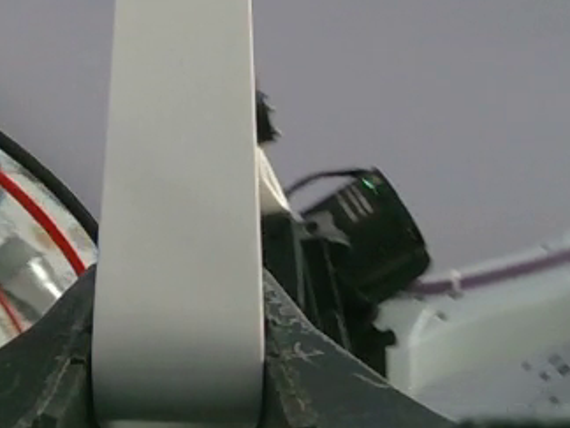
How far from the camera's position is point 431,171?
35.67 inches

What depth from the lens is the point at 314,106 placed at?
91.3 centimetres

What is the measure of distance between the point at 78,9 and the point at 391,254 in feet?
2.154

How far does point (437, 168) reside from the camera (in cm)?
90.5

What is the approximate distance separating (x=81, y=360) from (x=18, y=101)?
3.058 ft

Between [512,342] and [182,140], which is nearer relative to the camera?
[182,140]

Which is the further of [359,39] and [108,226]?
[359,39]

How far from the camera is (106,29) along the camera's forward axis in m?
0.931

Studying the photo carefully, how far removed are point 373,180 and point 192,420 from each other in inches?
13.63

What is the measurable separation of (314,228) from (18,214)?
0.509 m

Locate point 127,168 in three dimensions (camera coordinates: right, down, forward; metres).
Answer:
(-0.023, -0.007, 0.109)

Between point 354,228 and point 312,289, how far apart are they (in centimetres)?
7.9

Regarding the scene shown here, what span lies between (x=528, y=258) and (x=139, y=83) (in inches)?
17.57

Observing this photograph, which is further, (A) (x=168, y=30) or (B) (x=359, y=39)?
(B) (x=359, y=39)

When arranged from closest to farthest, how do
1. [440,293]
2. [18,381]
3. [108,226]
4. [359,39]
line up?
[18,381] → [108,226] → [440,293] → [359,39]

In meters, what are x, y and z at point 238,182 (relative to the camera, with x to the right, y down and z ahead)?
(-0.007, -0.005, 0.110)

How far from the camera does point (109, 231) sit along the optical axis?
0.343ft

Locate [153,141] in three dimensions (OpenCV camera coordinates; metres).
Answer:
(-0.020, -0.011, 0.111)

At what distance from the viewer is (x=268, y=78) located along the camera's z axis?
36.04 inches

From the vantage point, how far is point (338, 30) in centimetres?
90.0

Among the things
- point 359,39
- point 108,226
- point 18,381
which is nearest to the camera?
point 18,381

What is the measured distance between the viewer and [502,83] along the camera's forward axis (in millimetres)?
886

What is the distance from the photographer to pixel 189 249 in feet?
0.344
